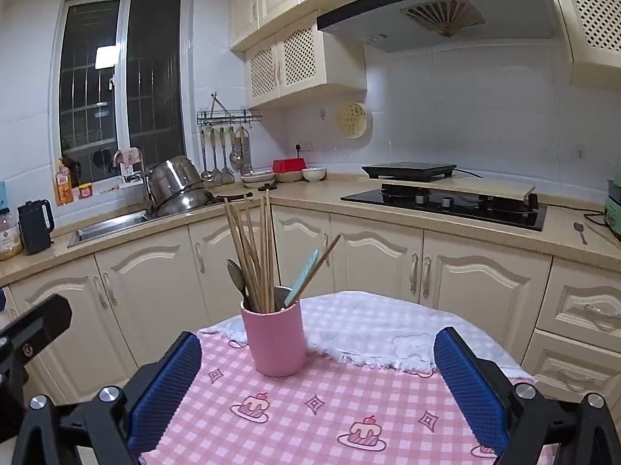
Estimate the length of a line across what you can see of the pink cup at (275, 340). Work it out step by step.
True size ≈ 7.8 cm
Edges: (248, 344), (304, 336)
Size in pixels = √((304 − 248)² + (344 − 336)²) = 57 px
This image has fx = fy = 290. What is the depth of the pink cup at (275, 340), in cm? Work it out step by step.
Distance from the camera = focal length × true size / size in pixels = 290 × 7.8 / 57 = 39.7 cm
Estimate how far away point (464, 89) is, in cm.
106.9
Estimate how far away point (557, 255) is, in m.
0.552
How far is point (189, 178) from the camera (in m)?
1.335
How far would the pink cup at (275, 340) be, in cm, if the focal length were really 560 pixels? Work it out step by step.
Distance from the camera = focal length × true size / size in pixels = 560 × 7.8 / 57 = 76.6 cm
